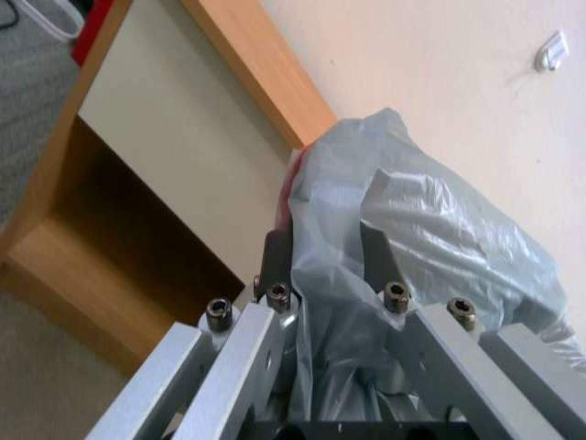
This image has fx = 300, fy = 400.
Between the surface at <256, 29> and the surface at <106, 234>, which is further from where the shot was taken?
the surface at <106, 234>
The surface at <179, 187> is how far from the surface at <42, 355>?
11.8 in
Kindly provide the distance between the surface at <250, 242> and the surface at <256, 29>.
8.2 in
the depth at the surface at <539, 184>?
28.4 in
how about the surface at <179, 187>, is it farther than 10 in from the camera
yes
I'd like the distance from the camera to the surface at <42, 355>.
16.7 in
What is the distance between the camera and the surface at <55, 365>?
17.0 in
Say the depth of the surface at <250, 242>.
14.5 in
